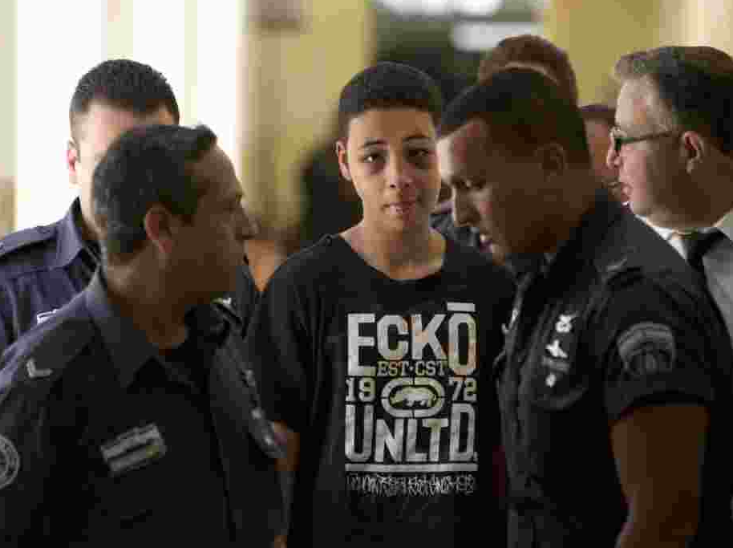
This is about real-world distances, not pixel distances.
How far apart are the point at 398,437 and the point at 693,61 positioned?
91 cm

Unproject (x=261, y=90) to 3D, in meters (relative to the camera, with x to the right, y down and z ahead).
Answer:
(-0.84, -1.47, 20.37)

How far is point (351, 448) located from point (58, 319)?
128cm

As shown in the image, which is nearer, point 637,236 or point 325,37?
point 637,236

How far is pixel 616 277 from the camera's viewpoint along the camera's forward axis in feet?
11.9

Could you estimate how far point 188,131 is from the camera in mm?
3801

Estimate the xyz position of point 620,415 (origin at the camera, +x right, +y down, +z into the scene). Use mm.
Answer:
(349, 194, 3495)

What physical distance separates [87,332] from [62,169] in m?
6.13

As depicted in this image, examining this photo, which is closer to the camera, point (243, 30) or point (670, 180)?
point (670, 180)

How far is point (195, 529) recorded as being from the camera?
3.63 m

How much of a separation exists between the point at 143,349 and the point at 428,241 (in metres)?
1.61

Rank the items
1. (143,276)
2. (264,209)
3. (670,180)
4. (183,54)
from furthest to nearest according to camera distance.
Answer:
(264,209), (183,54), (670,180), (143,276)

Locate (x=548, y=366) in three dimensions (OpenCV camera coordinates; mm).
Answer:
(266, 135, 3717)

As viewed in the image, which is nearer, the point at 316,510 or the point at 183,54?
the point at 316,510

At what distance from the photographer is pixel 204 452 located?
145 inches

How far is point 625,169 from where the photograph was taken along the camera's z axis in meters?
4.69

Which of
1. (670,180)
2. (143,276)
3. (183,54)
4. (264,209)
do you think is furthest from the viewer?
(264,209)

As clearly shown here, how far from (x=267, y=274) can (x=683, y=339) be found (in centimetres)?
1335

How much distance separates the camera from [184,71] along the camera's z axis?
569 inches

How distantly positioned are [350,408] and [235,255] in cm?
108

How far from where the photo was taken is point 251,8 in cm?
2017

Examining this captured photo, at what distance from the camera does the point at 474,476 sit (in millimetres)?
4831

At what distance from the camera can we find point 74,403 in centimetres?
350
